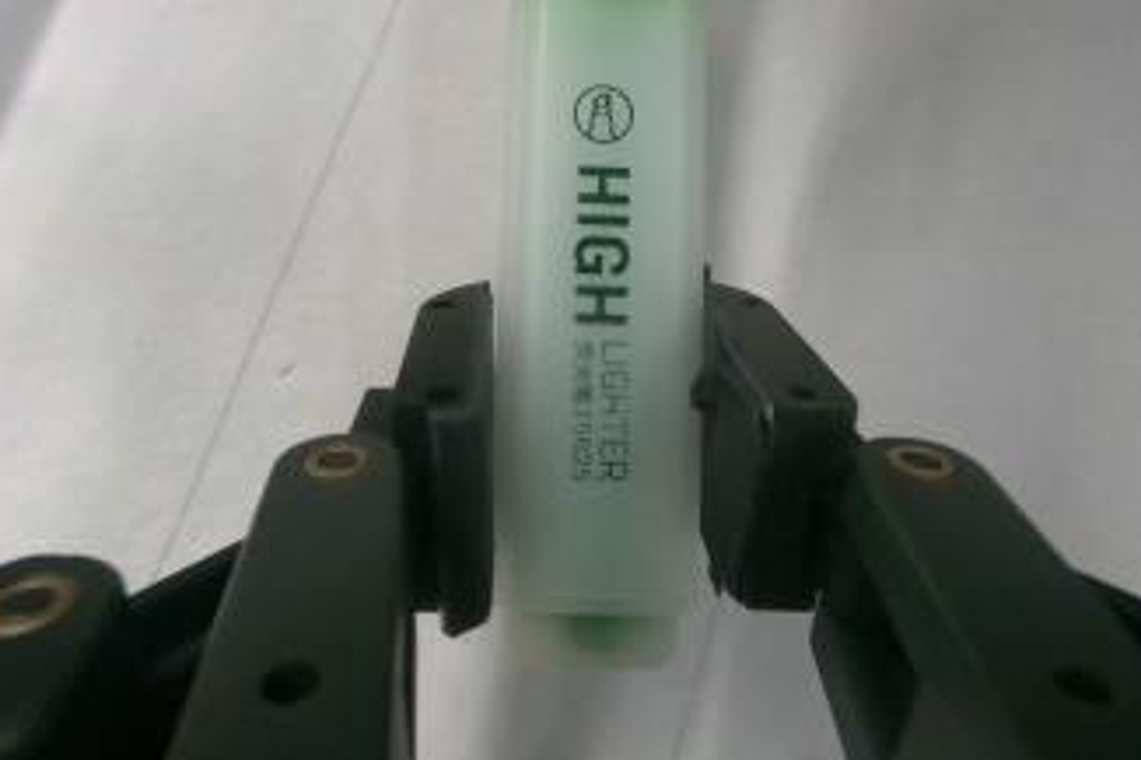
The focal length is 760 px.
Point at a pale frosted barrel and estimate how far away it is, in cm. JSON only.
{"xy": [600, 330], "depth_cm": 7.9}
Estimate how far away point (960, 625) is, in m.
0.046
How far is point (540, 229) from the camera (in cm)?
7.9
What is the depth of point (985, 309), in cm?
12.9
